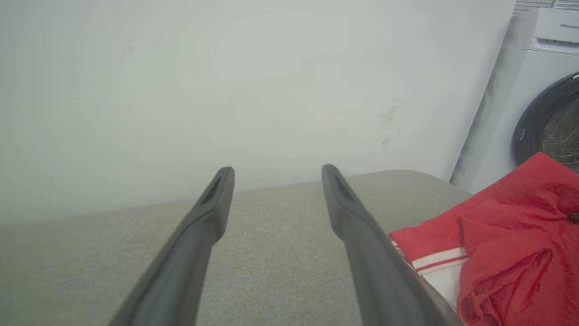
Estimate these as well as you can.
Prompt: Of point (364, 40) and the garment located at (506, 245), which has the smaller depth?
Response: The garment located at (506, 245)

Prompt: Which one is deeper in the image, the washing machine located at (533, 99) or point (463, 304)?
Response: The washing machine located at (533, 99)

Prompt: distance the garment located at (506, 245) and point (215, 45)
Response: 57.8 centimeters

